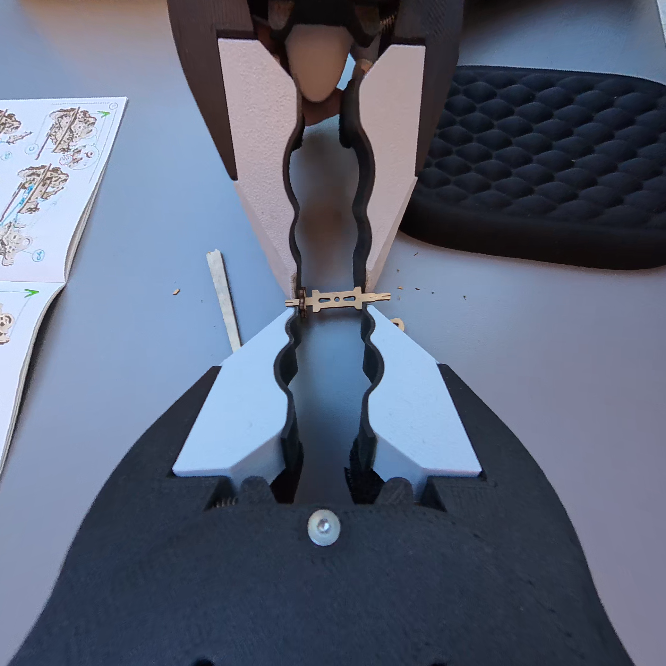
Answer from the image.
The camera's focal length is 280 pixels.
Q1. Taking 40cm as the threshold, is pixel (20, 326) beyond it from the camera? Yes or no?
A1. No.

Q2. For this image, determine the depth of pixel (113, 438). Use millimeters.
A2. ~143mm.

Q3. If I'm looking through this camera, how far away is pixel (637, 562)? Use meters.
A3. ~0.118m.

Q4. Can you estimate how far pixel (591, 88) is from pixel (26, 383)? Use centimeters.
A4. ~36.5cm.

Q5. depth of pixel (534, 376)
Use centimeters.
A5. ~14.1cm.

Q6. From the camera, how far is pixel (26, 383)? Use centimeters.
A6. ~15.4cm.

